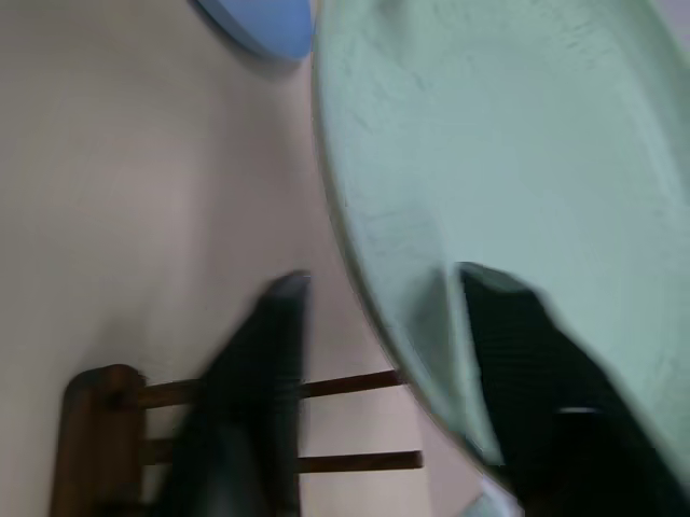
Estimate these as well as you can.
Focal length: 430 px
What's the z-distance of pixel (471, 114) from the camera?

About 13.7 cm

Quick check: how far is pixel (493, 130) from pixel (628, 207)?

About 8.5 cm

camera to pixel (556, 133) distance pls

About 16.7 cm

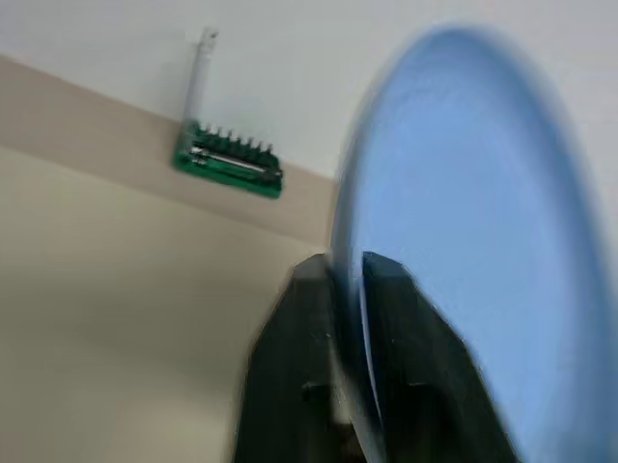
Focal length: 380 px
What's the z-distance of pixel (426, 65) from the camera?

About 14.0 cm

Quick check: how far is pixel (426, 65) from pixel (573, 287)?

About 15.0 cm

camera to pixel (481, 245) distance pls

About 16.4 cm

